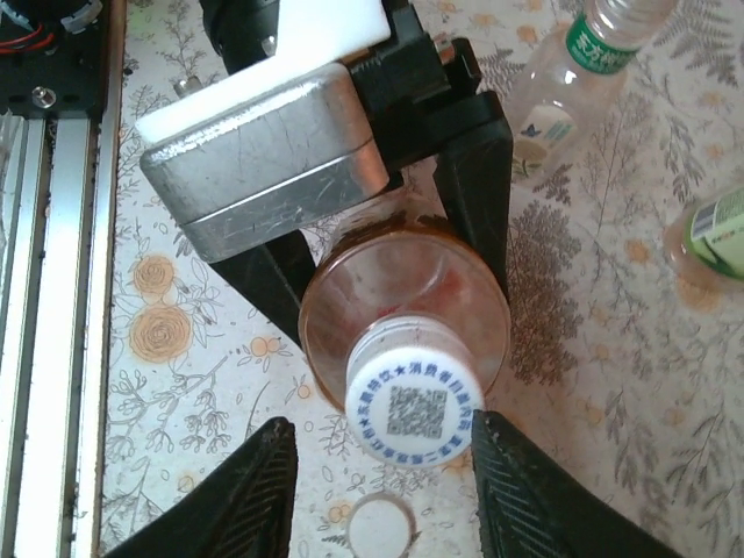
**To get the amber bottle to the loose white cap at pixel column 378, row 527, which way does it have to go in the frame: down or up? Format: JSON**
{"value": "down"}

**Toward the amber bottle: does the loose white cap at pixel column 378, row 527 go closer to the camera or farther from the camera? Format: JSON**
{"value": "closer"}

